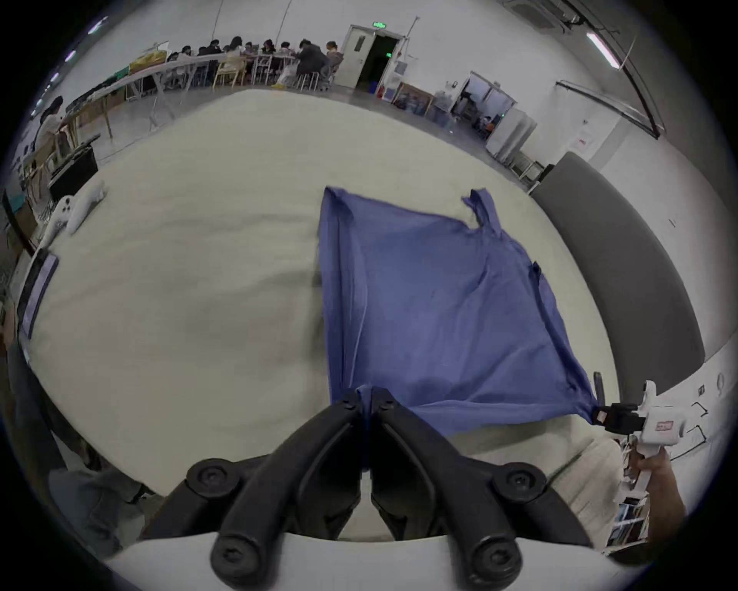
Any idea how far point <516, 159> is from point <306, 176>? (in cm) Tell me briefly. A string stretched from point <516, 159> to point <306, 176> would measure 751.8 cm.
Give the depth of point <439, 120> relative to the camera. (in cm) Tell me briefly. From the lens, point <439, 120> is about 442.1 cm away.
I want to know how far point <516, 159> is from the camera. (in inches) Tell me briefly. Relative to the camera, point <516, 159> sits at a depth of 189.2 in.
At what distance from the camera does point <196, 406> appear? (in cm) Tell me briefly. From the lens, point <196, 406> is about 14.4 cm away.
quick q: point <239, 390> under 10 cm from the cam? No.
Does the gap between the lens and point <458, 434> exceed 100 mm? Yes.
